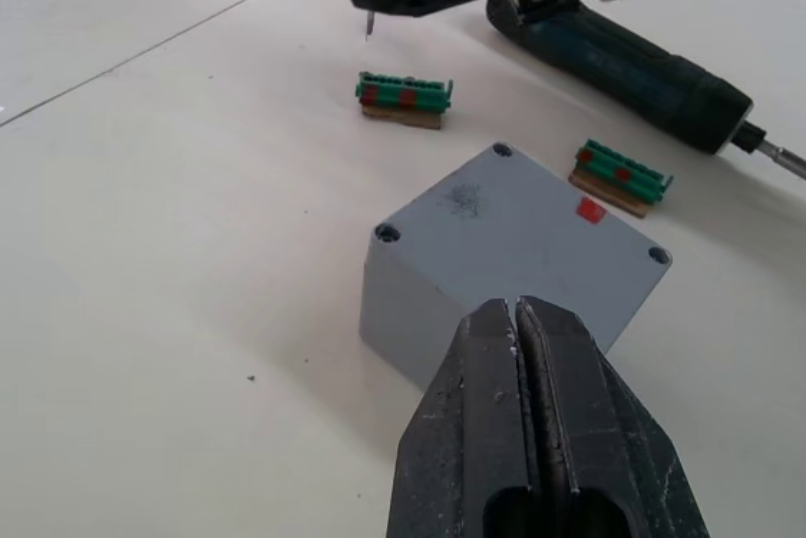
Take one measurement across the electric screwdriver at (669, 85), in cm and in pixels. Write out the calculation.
Actual span ~ 4.2 cm
Edges: (650, 122), (685, 57)
Span in pixels = sqrt((685 - 650)**2 + (122 - 57)**2) = 74 px
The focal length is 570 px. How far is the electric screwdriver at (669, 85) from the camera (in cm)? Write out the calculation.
Distance = focal length * actual span / span in pixels = 570 * 4.2 / 74 = 32.4 cm
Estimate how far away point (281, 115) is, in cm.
28.1
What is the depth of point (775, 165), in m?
0.352
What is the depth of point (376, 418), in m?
0.199
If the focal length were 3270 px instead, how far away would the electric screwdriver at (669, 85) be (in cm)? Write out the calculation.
Distance = focal length * actual span / span in pixels = 3270 * 4.2 / 74 = 185.6 cm
